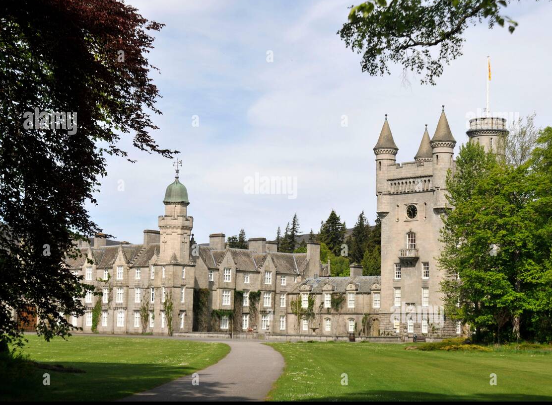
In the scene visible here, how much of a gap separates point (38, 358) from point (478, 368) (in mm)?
18063

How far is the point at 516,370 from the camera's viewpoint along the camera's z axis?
2823 centimetres

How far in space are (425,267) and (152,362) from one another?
45.5m

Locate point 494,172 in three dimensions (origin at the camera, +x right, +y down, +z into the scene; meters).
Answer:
(15.85, -2.16, 51.34)

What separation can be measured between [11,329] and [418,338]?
53.6 metres

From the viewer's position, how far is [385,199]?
73.2m

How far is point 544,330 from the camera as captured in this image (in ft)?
161

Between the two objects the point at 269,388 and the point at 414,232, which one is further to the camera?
the point at 414,232

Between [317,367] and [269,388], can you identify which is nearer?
[269,388]

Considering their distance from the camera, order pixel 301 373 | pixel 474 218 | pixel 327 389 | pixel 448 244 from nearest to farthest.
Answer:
pixel 327 389 < pixel 301 373 < pixel 474 218 < pixel 448 244

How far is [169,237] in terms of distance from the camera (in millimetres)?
78937

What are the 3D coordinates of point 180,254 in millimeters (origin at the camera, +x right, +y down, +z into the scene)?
(-10627, 5773, 78804)

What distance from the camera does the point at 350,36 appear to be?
582 inches

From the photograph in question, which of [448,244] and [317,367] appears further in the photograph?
[448,244]

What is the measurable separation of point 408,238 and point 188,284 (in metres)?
24.8

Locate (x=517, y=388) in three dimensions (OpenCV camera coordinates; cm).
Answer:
(714, 550, 2092)

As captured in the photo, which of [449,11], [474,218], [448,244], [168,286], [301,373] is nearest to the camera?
[449,11]

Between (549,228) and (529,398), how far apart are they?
30371mm

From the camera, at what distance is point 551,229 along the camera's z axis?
45.7 m

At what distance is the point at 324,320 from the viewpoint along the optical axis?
79480 mm

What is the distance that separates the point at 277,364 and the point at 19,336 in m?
14.0

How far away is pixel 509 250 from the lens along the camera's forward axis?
50.3 metres

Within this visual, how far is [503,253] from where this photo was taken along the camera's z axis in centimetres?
5034
